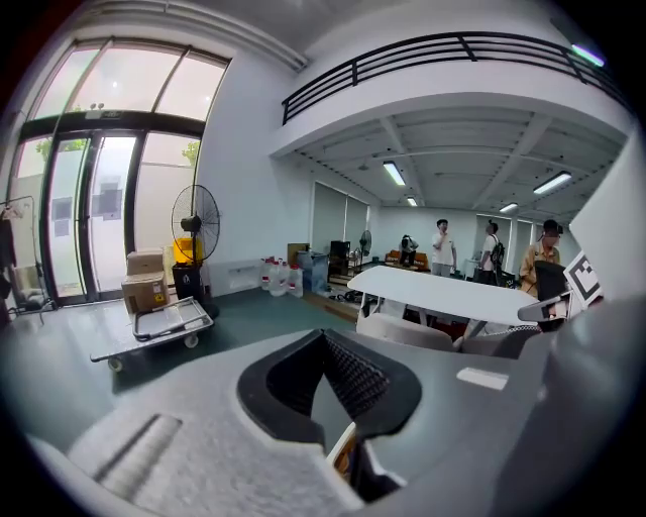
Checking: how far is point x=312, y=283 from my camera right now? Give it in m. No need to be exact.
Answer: ~3.1m
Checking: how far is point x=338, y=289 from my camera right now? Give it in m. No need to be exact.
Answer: ~3.5m
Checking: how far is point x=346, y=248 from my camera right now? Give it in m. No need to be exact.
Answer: ~4.0m
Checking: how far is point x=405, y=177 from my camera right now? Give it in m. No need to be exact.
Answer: ~3.5m
